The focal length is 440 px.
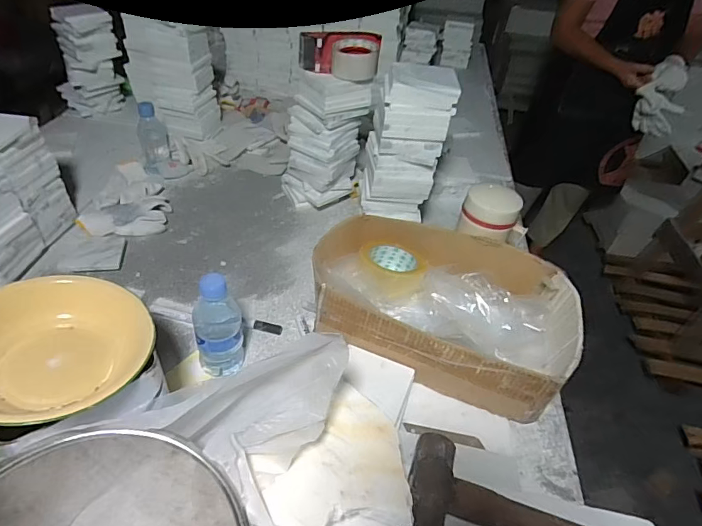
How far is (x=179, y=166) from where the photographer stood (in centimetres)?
96.0

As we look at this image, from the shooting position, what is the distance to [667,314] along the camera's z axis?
174.0 centimetres

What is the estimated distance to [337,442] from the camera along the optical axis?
459 millimetres

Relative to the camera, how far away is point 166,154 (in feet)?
3.128

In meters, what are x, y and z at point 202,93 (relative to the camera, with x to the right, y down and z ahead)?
(-0.341, -0.387, 0.991)

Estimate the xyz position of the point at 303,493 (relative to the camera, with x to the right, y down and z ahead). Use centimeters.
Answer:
(-4.6, 21.8, 41.7)

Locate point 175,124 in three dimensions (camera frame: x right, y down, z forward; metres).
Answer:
(-0.408, -0.320, 1.002)

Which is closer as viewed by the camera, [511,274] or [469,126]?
[511,274]

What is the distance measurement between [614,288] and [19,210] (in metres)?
2.131

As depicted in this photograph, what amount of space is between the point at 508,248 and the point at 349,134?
364mm

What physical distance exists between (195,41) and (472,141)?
0.713 m

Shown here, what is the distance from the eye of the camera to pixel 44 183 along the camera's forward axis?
71.6cm

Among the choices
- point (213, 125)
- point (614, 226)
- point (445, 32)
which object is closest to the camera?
point (213, 125)

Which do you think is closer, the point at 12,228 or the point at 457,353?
the point at 457,353

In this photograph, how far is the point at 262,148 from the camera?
1.060 meters

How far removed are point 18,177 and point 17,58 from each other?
1.209 m

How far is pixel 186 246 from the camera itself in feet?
2.624

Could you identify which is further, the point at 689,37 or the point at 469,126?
the point at 689,37

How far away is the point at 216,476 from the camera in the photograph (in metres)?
0.410

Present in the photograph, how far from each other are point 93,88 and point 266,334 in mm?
839

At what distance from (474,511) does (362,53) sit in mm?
688

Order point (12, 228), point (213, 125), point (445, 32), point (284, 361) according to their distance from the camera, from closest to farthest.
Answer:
point (284, 361), point (12, 228), point (213, 125), point (445, 32)

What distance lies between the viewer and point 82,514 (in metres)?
0.426
